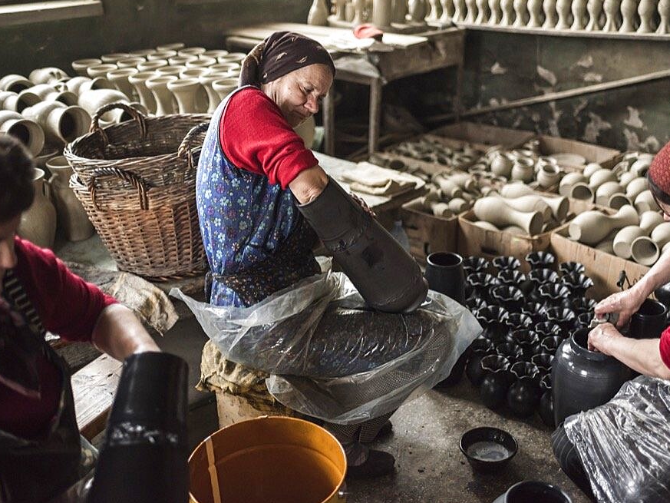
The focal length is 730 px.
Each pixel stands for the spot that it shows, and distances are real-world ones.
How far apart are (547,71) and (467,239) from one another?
2.54 meters

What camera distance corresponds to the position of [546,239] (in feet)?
12.6

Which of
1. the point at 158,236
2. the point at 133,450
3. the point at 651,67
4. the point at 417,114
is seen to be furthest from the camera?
the point at 417,114

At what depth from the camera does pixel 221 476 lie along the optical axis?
1.87 meters

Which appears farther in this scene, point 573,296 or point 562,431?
point 573,296

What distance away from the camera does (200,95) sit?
4197 mm

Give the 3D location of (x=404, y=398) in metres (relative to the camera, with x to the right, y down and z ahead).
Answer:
(0.22, 0.47, 2.33)

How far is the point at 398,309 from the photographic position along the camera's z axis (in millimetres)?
2348

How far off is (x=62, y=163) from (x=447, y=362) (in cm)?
192

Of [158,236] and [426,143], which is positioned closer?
[158,236]

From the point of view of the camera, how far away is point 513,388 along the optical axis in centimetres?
279

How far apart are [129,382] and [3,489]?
0.39 m

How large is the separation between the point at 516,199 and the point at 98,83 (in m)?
2.50

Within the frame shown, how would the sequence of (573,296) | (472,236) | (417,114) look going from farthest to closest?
1. (417,114)
2. (472,236)
3. (573,296)

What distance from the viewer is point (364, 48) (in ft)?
16.4

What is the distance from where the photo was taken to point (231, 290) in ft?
7.61

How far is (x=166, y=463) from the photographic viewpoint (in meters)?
1.23

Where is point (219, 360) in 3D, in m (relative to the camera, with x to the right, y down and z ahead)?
(-0.37, 0.35, 2.35)

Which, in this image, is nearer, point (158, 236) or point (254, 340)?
point (254, 340)

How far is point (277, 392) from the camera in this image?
2213 millimetres

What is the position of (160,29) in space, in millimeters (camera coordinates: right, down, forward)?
(-1314, -1667, 5514)

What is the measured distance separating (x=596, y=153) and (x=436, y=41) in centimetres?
150

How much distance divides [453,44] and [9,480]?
5.18m
